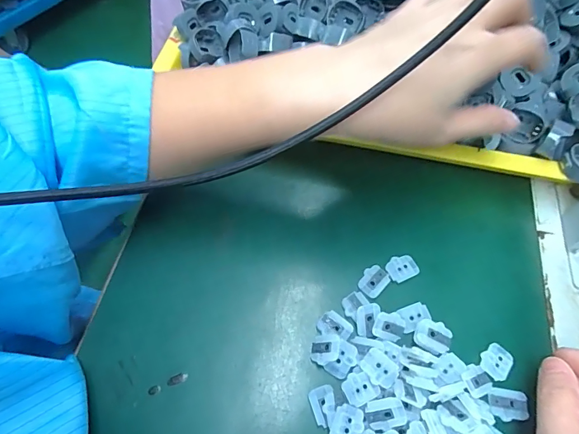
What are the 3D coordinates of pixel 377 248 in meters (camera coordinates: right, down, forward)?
(0.071, 0.025, 0.323)

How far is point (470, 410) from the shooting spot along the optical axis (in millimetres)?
227

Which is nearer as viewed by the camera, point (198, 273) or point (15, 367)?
point (15, 367)

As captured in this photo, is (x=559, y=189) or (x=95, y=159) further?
(x=559, y=189)

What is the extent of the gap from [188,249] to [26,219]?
111 millimetres

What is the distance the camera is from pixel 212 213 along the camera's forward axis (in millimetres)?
303

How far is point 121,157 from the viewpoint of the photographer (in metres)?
0.22

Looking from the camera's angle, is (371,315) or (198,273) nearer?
(371,315)

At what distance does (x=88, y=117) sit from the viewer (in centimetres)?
20.8

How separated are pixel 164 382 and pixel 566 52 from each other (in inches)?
16.07

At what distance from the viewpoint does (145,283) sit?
0.27 m

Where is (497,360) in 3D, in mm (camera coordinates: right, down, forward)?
(128, 89, 248)

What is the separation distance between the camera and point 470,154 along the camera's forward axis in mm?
293

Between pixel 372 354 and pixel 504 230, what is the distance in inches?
6.02

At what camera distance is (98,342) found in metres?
0.25

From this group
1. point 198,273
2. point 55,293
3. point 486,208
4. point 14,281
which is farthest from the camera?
point 486,208

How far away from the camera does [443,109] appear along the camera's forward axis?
0.22 meters

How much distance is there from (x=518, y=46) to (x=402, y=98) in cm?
7.1

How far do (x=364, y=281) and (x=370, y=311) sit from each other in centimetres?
2.5

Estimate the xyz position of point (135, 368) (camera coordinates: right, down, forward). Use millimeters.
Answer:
(-95, 93, 246)

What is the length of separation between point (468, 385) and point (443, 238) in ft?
0.39

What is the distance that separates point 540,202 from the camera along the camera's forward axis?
0.31 m

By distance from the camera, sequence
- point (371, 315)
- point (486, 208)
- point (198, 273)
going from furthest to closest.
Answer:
point (486, 208)
point (198, 273)
point (371, 315)
